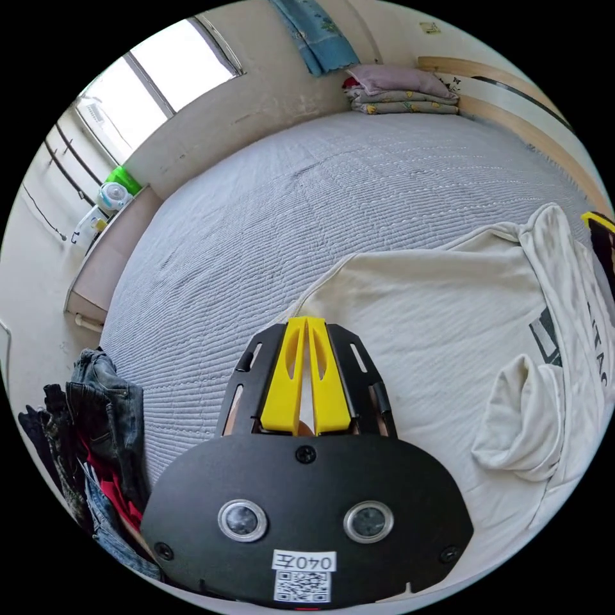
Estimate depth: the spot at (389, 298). 178 mm
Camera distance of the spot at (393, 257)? 170 mm
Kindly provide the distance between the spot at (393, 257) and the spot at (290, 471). 190 mm
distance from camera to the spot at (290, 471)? 40 mm
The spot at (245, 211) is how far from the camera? 362 mm
